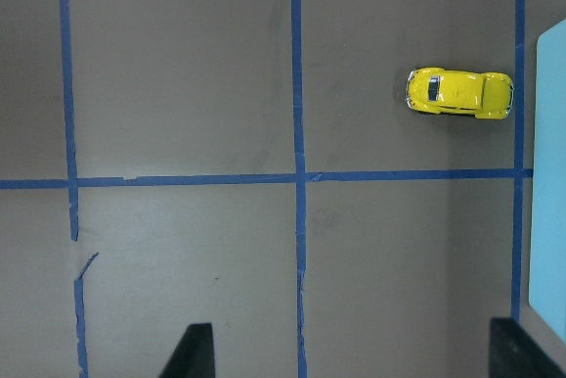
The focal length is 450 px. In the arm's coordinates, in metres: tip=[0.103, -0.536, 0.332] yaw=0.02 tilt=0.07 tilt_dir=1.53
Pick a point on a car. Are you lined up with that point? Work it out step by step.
Car: pixel (437, 90)
Where the gripper would land: (326, 214)
Gap right in the image ≈ 0.113 m
Gap up in the image ≈ 0.127 m
Image right, in the arm's axes = (cos(yaw), sin(yaw)) = (cos(0.02), sin(0.02)) = (1.000, 0.020)
Image up, in the arm's axes = (-sin(yaw), cos(yaw)) = (-0.020, 1.000)
Move = gap right × image right + gap up × image up = 0.113 × (1.000, 0.020) + 0.127 × (-0.020, 1.000) = (0.110, 0.129) m
New position = tip + move = (0.103, -0.536) + (0.110, 0.129) = (0.213, -0.407) m
Distance to move = √(0.110² + 0.129²) = 0.170 m
Lined up (within 0.02 m)? 0.170 ≥ 0.02, so no
